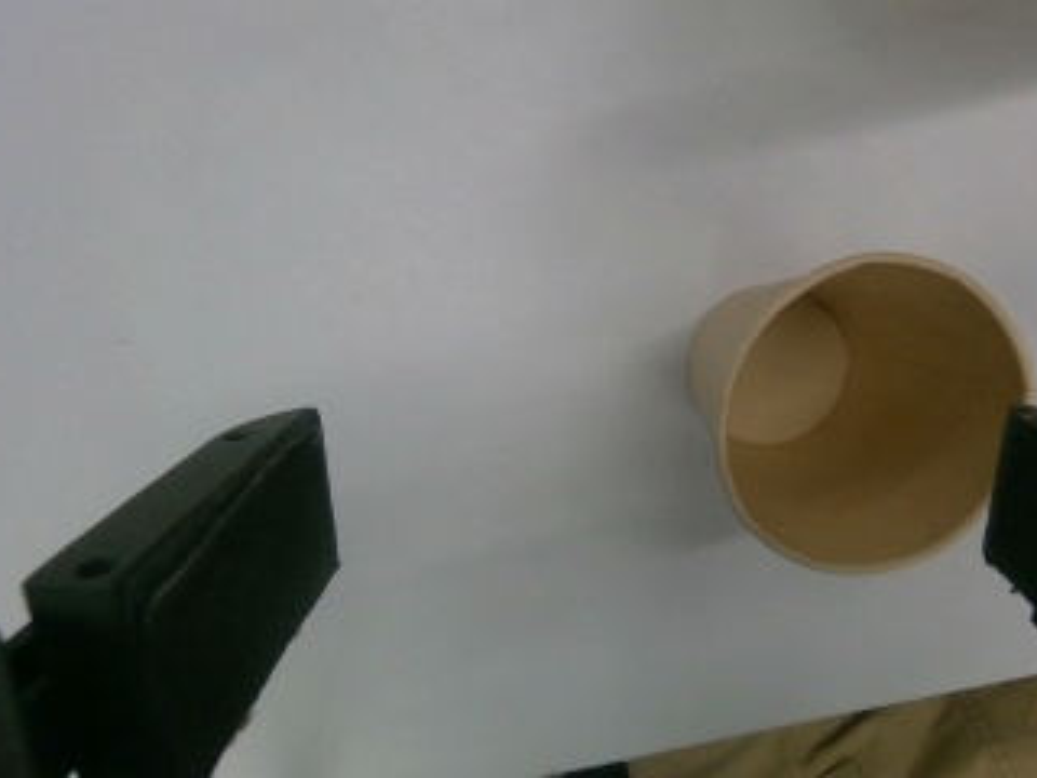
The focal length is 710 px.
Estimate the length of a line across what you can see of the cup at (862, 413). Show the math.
True span ≈ 8.7 cm
Edges: (721, 461), (1025, 360)
Span in pixels = √((1025 - 721)² + (461 - 360)²) = 320 px
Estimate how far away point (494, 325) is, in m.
0.23
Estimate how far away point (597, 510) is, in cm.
24.0
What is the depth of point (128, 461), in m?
0.23
